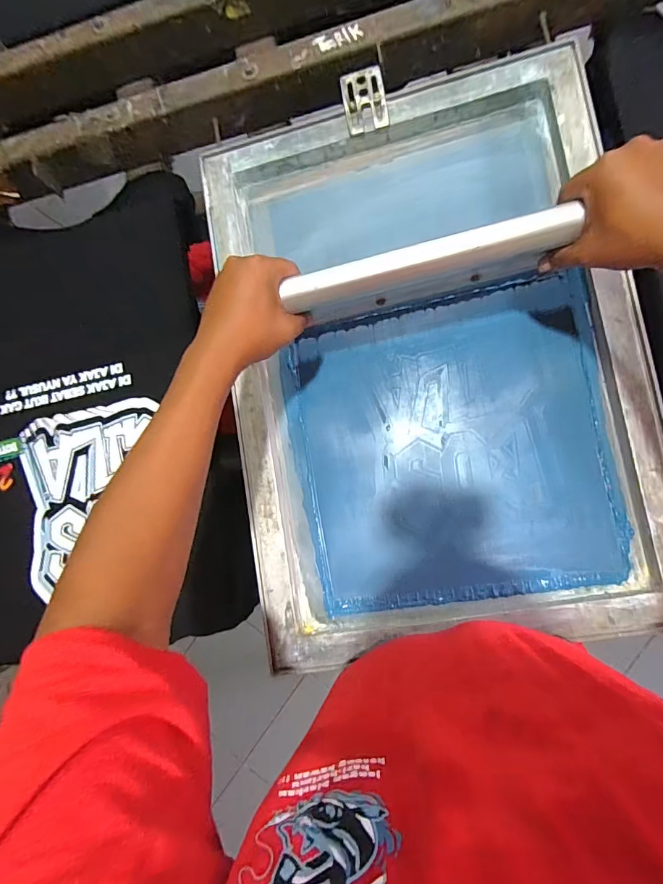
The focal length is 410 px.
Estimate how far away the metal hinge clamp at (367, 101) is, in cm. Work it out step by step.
Edge pixels: (358, 70), (370, 131)
Real size ≈ 7.8 cm
Apparent size = sqrt((370 - 358)^2 + (131 - 70)^2) = 62 px
Distance from the camera = focal length * real size / apparent size = 410 * 7.8 / 62 = 51.6 cm
